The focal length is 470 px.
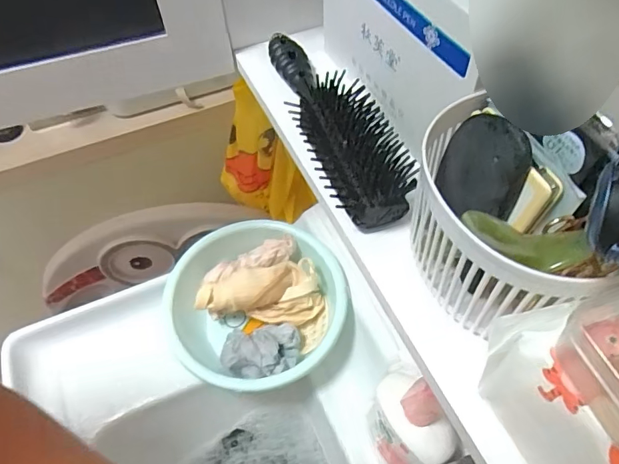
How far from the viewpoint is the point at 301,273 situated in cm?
63.3

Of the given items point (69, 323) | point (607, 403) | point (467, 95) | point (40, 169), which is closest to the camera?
point (607, 403)

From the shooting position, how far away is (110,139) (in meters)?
0.83

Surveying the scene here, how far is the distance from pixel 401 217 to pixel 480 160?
0.08 metres

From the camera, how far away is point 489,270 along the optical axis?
209 mm

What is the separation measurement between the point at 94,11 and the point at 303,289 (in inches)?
14.99

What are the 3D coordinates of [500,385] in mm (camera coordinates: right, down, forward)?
(86, 69, 211)

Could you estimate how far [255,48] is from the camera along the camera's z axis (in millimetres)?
435

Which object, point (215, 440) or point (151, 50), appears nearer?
point (151, 50)

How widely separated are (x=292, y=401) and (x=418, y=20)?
538 mm

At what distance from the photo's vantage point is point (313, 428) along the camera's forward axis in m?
0.64

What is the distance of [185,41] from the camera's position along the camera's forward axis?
40.2cm

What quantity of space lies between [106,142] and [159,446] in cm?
51.1

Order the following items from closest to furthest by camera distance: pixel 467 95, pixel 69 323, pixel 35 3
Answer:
pixel 467 95
pixel 35 3
pixel 69 323

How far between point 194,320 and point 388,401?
11.12 inches

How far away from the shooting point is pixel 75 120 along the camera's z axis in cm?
83.1

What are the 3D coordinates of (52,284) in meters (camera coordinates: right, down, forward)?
(-0.414, 0.084, 0.755)

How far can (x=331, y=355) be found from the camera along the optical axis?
627 millimetres

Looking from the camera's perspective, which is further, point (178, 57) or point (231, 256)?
point (231, 256)

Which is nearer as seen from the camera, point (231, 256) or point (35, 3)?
point (35, 3)

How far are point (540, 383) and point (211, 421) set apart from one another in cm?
56.0

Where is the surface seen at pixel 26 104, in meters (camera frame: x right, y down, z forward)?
(-0.235, -0.106, 0.390)

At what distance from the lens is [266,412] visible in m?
0.66
